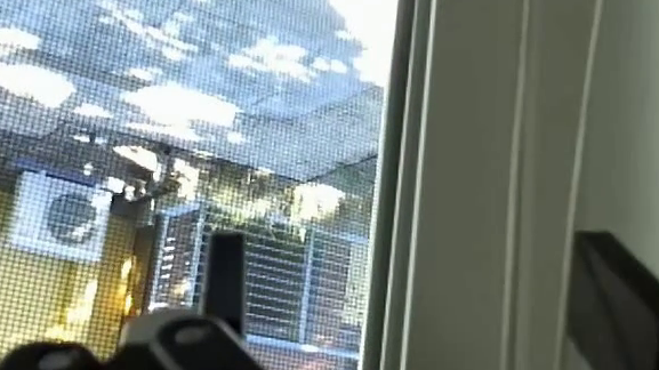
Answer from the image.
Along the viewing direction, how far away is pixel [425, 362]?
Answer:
21.9 cm
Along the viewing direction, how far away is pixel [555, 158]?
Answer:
25.0 cm
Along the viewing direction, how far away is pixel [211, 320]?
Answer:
12.7 cm
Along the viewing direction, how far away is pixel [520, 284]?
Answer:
23.7 cm
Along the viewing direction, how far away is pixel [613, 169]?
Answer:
24.7 cm
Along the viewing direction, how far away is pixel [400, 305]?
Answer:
22.5 cm
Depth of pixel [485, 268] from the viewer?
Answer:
23.4 cm
